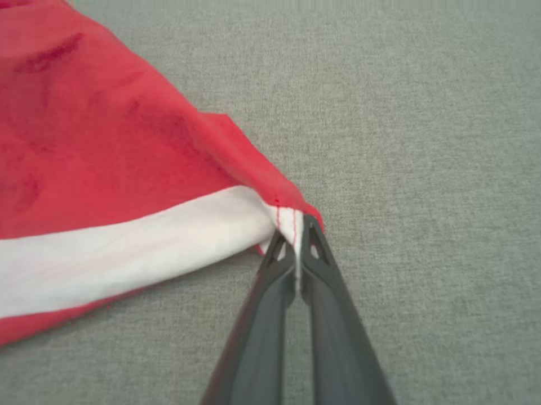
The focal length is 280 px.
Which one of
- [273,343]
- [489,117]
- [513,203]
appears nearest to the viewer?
[273,343]

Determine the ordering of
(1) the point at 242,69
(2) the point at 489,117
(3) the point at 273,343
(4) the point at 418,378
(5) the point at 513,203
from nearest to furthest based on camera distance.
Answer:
(3) the point at 273,343 < (4) the point at 418,378 < (5) the point at 513,203 < (2) the point at 489,117 < (1) the point at 242,69

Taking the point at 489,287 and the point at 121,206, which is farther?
the point at 121,206

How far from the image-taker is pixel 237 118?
0.153 m

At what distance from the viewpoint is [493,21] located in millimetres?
185

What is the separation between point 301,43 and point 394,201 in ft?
0.417

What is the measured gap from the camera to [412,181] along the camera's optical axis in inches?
4.98

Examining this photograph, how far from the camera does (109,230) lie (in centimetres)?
12.5

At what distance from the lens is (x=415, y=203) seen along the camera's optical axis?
0.121 metres

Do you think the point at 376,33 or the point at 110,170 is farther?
the point at 376,33

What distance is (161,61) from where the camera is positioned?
184 mm

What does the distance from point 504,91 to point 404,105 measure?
0.205 feet

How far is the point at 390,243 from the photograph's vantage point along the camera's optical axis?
0.376 ft

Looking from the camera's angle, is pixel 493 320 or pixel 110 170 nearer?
pixel 493 320

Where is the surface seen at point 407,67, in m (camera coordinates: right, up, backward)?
(0.084, 0.084, -0.164)

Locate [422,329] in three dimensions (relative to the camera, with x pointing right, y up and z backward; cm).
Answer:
(5.8, -4.8, -10.0)

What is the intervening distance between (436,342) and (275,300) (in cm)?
7.3

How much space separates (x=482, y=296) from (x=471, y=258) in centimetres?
1.5

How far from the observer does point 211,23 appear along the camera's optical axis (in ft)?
0.669

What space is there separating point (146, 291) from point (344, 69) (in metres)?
0.161

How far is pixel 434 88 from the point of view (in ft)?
0.503

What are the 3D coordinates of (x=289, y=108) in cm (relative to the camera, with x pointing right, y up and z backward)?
(1.1, 5.2, -15.4)

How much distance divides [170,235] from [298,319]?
62mm
